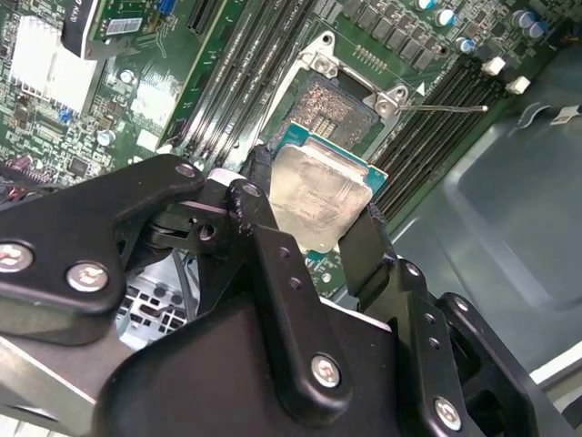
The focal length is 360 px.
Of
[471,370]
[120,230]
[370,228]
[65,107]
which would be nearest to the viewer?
[120,230]

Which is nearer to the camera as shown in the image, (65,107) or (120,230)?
(120,230)

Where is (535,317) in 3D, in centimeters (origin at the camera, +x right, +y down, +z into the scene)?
(10.2, 4.2, 14.8)

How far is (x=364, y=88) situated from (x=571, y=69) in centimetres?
11.2

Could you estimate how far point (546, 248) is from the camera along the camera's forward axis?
0.161 metres

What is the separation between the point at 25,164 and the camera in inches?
9.87

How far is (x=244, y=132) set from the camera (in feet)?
0.779

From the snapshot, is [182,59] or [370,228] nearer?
[370,228]

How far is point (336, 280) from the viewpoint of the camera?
0.301 metres

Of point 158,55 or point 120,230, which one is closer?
point 120,230

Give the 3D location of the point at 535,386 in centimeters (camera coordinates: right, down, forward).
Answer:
(6.3, 4.3, 9.1)

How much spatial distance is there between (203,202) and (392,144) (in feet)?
0.560

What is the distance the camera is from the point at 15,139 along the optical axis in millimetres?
245

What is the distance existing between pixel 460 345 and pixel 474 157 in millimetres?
172

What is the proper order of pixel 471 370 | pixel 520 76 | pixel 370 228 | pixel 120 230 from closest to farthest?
pixel 120 230 < pixel 471 370 < pixel 370 228 < pixel 520 76

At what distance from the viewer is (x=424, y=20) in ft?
0.665

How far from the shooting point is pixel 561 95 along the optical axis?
0.195 metres

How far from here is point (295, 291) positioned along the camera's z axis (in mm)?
76

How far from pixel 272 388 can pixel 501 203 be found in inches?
7.33

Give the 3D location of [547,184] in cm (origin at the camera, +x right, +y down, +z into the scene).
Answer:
(12.9, -1.6, 17.8)

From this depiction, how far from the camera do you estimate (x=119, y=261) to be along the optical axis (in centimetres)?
6.7
